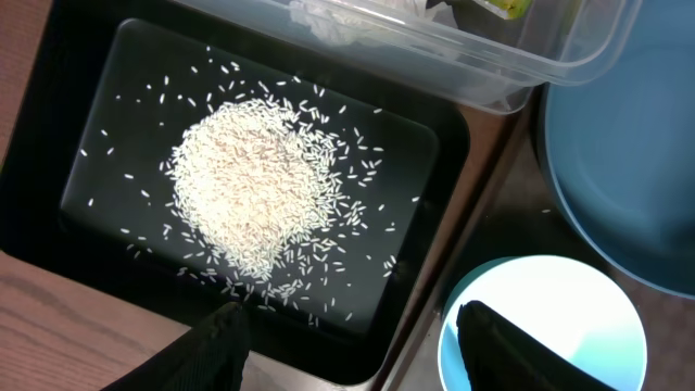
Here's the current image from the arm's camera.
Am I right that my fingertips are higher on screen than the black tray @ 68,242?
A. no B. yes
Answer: A.
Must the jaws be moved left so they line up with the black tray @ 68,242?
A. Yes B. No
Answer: A.
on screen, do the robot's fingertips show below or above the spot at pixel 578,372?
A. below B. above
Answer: B.
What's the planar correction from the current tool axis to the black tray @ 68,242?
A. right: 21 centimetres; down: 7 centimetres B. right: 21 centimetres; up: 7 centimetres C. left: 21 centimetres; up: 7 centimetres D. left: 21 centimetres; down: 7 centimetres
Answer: D.
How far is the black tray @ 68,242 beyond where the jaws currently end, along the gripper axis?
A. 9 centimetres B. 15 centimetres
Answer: B.
